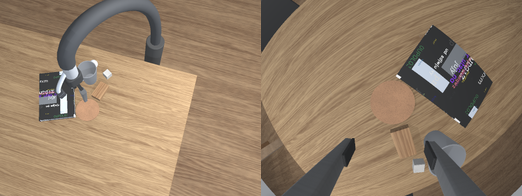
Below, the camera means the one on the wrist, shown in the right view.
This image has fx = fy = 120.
The cube at 418,165 sits eleven inches from the camera.
Pixel 472,164 is at a depth of fifty-one inches.
Straight-line distance, the block at 403,141 to the book at 446,76: seven inches.
The straight-line distance between the cup at 450,150 and the coaster at 392,101 is seven inches.
Straight-line distance, the cube at 418,165 to pixel 399,123: five inches.
